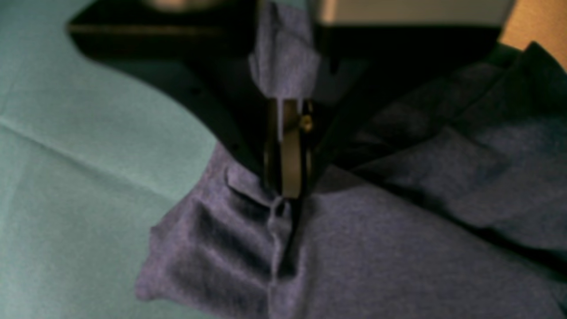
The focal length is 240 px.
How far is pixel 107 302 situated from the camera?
0.537 feet

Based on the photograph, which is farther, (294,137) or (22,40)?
(22,40)

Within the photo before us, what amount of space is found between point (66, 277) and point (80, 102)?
0.437ft

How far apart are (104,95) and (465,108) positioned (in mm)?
257

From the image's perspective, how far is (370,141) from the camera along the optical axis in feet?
0.500

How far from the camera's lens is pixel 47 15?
0.212 metres

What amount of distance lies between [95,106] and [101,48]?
0.190m

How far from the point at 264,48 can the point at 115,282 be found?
0.636 ft

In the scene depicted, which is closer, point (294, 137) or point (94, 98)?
point (294, 137)

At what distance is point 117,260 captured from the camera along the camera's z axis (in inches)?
6.58

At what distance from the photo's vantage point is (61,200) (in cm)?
18.0

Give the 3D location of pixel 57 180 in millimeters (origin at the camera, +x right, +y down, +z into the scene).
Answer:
(-175, 16, 183)

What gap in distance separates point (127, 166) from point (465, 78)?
9.44 inches

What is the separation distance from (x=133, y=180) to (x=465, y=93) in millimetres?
233

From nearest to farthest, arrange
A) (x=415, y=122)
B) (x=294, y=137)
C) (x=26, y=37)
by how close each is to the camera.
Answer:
(x=294, y=137) < (x=415, y=122) < (x=26, y=37)

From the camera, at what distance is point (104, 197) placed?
0.577 feet

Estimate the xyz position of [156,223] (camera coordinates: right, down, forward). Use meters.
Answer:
(-0.090, 0.045, 0.168)

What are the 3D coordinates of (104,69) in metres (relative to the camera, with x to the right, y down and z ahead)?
(-0.144, -0.073, 0.193)

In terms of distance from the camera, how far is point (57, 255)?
17.4 centimetres

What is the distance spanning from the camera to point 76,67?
0.197m

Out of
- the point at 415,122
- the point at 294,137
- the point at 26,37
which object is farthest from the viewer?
the point at 26,37

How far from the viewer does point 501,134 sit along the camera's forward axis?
13.9 centimetres

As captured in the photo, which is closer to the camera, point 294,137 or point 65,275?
point 294,137
